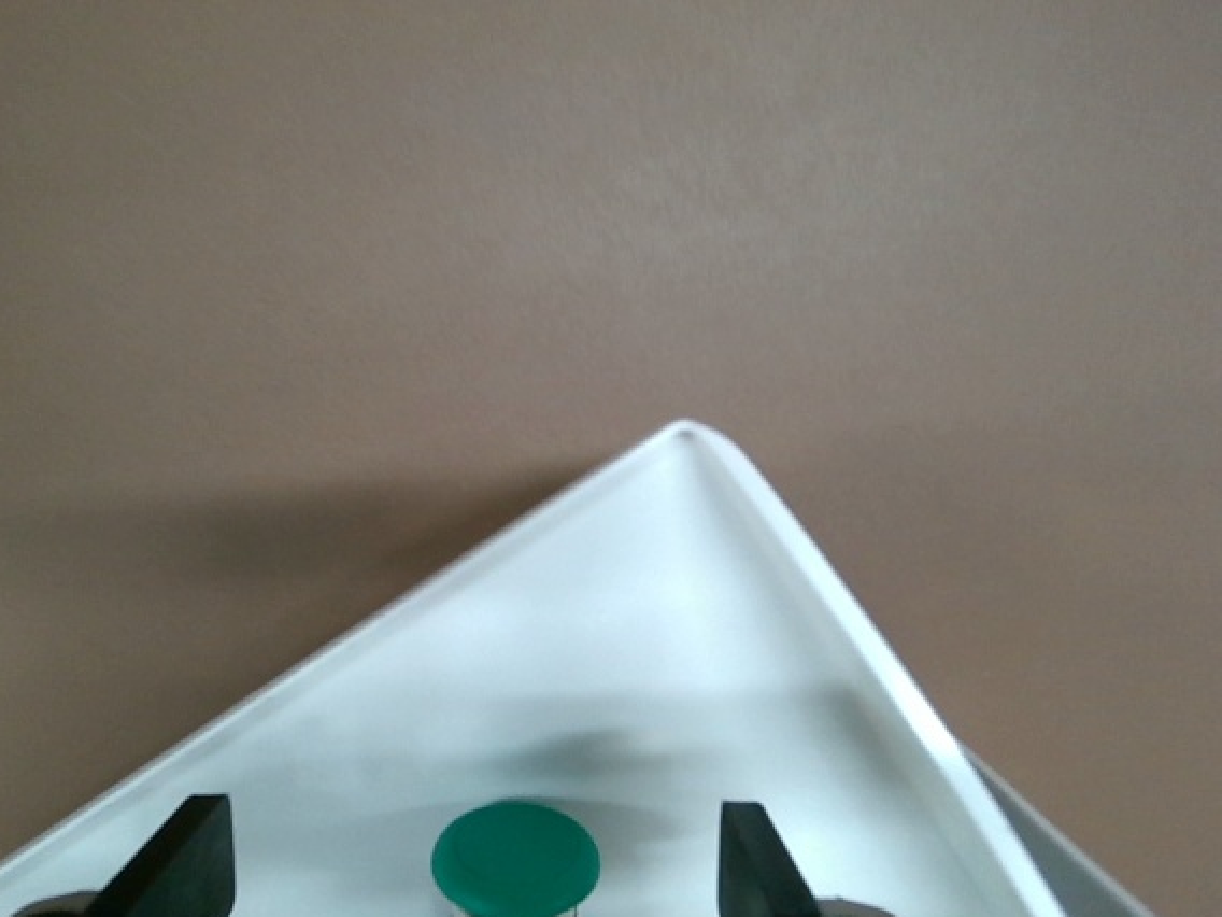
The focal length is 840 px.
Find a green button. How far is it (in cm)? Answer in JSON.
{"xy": [517, 862], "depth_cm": 18.8}
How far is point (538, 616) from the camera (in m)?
0.191
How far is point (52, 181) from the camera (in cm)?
25.8
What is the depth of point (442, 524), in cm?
27.8
